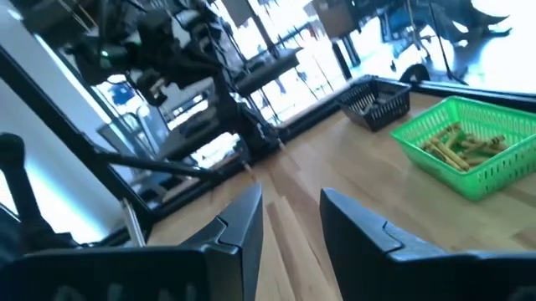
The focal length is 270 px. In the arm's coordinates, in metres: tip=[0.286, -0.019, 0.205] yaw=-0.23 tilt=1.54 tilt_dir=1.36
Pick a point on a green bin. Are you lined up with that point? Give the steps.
Green bin: pixel (488, 120)
Where the gripper would land if it went straight down: below the picture
Gap right in the picture ≈ 0.216 m
Gap up in the picture ≈ 0.249 m
Picture right, in the arm's axes = (cos(yaw), sin(yaw)) = (cos(-0.23), sin(-0.23)) = (0.974, -0.228)
Picture up, in the arm's axes = (-sin(yaw), cos(yaw)) = (0.228, 0.974)
Move = gap right * picture right + gap up * picture up = 0.216 * (0.974, -0.228) + 0.249 * (0.228, 0.974) = (0.267, 0.193) m
Goal = tip + move = (0.286, -0.019) + (0.267, 0.193) = (0.553, 0.174) m
Distance to move = sqrt(0.267^2 + 0.193^2) = 0.329 m
Lined up (within 0.02 m)? 0.329 >= 0.02, so no
